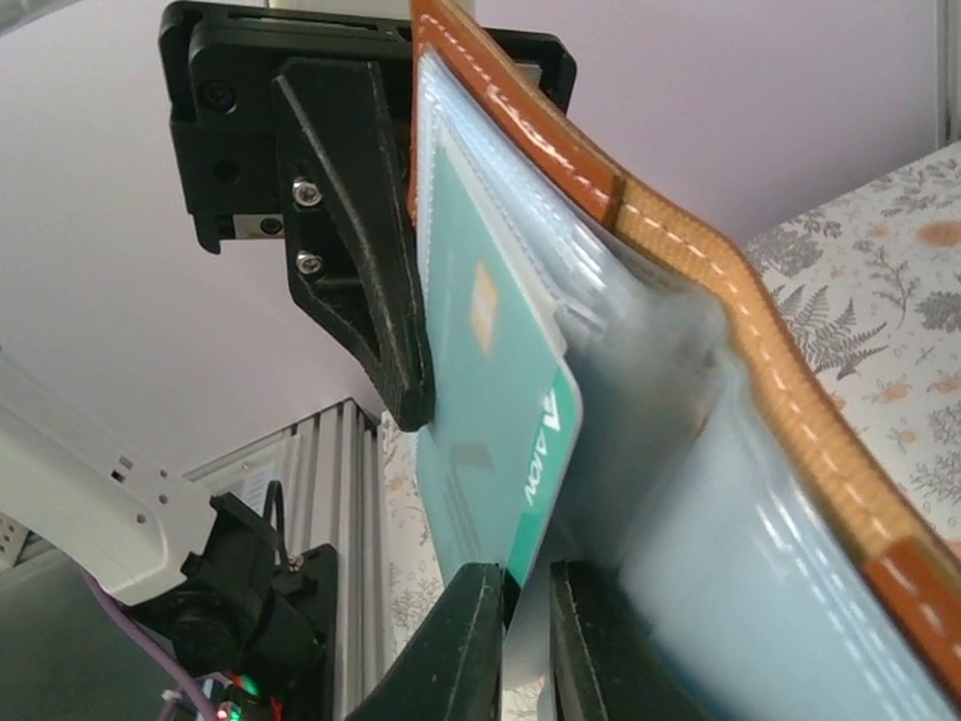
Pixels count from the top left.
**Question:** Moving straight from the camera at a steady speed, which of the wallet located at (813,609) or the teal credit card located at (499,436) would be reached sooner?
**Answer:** the wallet

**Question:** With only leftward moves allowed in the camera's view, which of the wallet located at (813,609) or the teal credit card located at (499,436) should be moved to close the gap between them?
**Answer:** the wallet

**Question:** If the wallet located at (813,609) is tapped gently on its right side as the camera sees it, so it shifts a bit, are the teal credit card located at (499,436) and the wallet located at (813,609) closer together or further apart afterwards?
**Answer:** closer together

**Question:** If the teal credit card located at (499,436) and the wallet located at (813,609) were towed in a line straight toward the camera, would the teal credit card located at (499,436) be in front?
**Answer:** no

